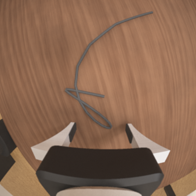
how far away is the spot at [14, 71] from the camera in this shot
(A) 20.2 cm
(B) 13.7 cm
Answer: (B) 13.7 cm
which is deeper the spot at [26, 189] or the spot at [185, 46]
(A) the spot at [26, 189]
(B) the spot at [185, 46]
Answer: (A) the spot at [26, 189]
From this vantage point, how far off is the spot at [181, 32]?
(A) 11.3 cm
(B) 19.7 cm
(C) 34.5 cm
(D) 60.3 cm
Answer: (A) 11.3 cm
Camera distance of the spot at [3, 93]?
(A) 28.9 cm
(B) 56.6 cm
(C) 14.8 cm
(D) 7.6 cm
Answer: (C) 14.8 cm
is the spot at [13, 151] further away than 50 cm from cam
(A) No
(B) Yes
Answer: (B) Yes
how far the spot at [13, 151] from the spot at [26, 189]
(A) 203.5 cm
(B) 143.2 cm
Answer: (B) 143.2 cm
How far from the spot at [3, 93] is the spot at [181, 32]?
(A) 34.4 cm
(B) 21.7 cm
(C) 13.7 cm
Answer: (A) 34.4 cm
